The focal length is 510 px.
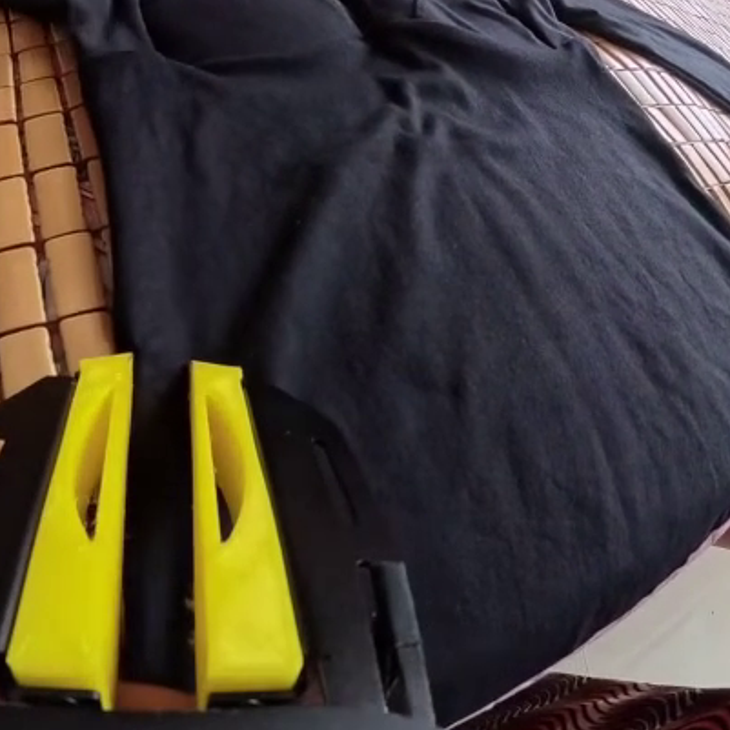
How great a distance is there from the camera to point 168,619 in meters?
0.146

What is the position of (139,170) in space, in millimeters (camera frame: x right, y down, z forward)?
(-101, -93, 213)

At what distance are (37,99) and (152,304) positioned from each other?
16.5cm

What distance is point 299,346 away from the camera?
0.676 feet

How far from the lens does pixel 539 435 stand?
22.9 cm

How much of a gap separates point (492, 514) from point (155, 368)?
147mm

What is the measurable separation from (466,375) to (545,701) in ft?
1.789

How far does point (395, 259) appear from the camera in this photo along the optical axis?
0.240 metres

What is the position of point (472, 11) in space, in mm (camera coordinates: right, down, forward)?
(109, -277, 368)

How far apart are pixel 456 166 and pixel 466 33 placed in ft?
0.418

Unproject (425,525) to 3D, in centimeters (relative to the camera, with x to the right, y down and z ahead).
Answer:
(2.5, 6.0, 19.7)

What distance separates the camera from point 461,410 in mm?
220

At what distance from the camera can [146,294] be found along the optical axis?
19.3cm

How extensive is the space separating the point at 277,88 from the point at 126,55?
88 millimetres

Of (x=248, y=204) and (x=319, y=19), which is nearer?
(x=248, y=204)

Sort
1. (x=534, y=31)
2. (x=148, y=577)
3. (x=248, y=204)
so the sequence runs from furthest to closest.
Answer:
1. (x=534, y=31)
2. (x=248, y=204)
3. (x=148, y=577)

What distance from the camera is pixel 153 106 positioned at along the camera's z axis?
0.229 metres

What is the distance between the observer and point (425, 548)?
0.194 meters

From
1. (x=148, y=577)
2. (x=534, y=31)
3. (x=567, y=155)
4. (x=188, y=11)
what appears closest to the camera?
(x=148, y=577)

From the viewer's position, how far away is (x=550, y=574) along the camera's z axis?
8.25 inches

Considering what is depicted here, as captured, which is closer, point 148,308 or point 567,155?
point 148,308

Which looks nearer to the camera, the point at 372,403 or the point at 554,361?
the point at 372,403

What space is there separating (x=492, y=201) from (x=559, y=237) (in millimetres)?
44
